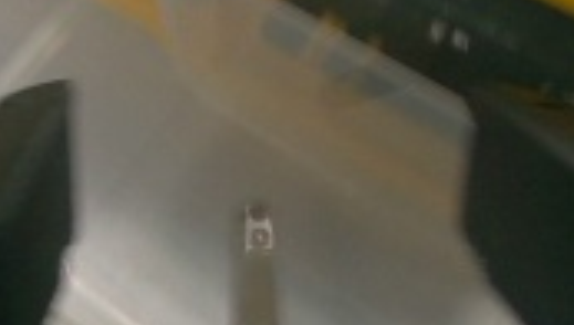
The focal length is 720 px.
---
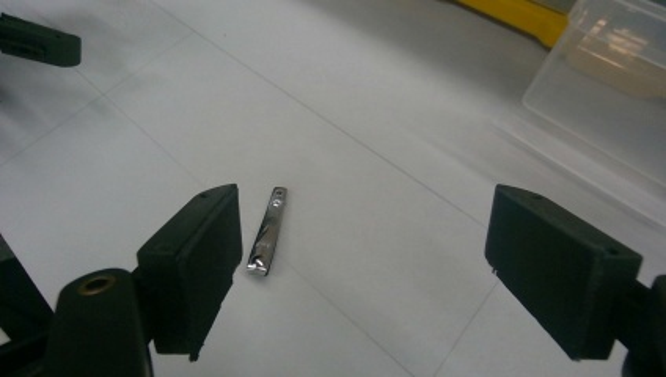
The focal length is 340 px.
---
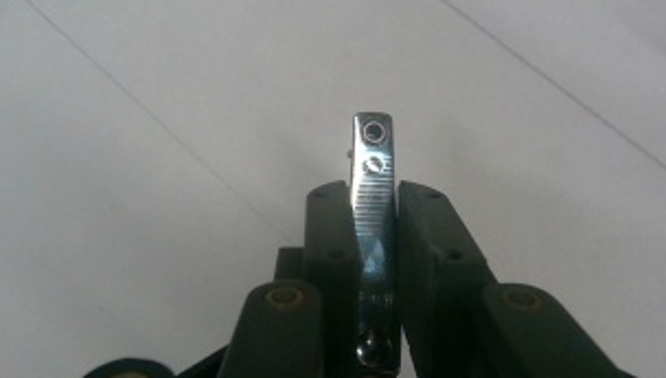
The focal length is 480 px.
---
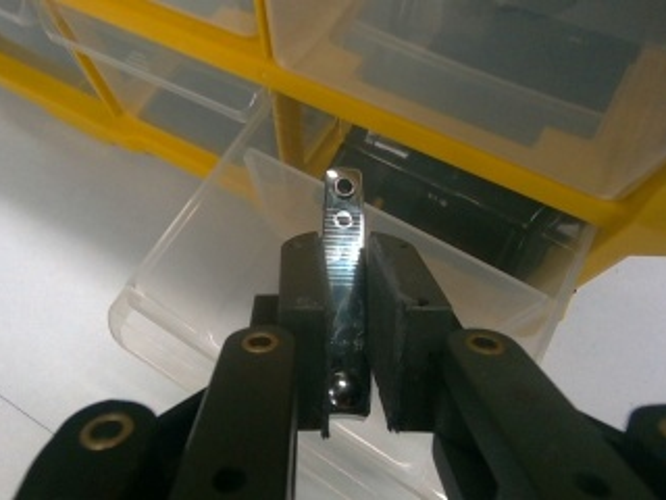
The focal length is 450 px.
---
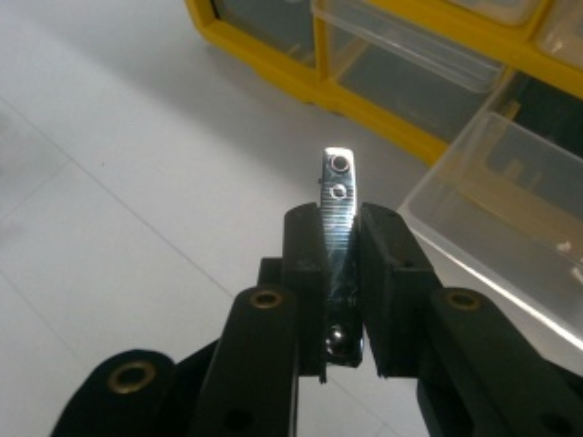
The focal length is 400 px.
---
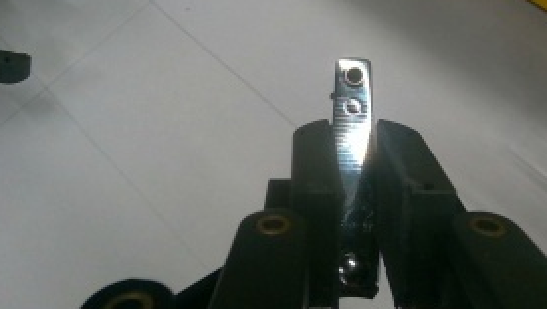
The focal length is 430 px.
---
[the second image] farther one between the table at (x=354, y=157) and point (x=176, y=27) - Point (x=176, y=27).
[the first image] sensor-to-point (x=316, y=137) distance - 8.6 in.
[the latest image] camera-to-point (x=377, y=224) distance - 3.6 in.
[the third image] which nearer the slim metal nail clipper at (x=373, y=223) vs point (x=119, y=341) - The slim metal nail clipper at (x=373, y=223).
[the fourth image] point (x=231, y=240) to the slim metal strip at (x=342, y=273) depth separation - 6.1 in.
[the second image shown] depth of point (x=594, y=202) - 8.1 in.
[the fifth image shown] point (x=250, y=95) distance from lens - 13.1 in.
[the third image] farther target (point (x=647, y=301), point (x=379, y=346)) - Point (x=647, y=301).
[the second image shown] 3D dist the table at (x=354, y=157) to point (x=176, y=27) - 8.2 in.
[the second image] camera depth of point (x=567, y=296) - 2.8 in.
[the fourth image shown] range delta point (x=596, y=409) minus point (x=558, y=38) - 4.9 in.
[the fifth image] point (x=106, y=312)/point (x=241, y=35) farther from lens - Point (x=241, y=35).
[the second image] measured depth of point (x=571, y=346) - 2.8 in.
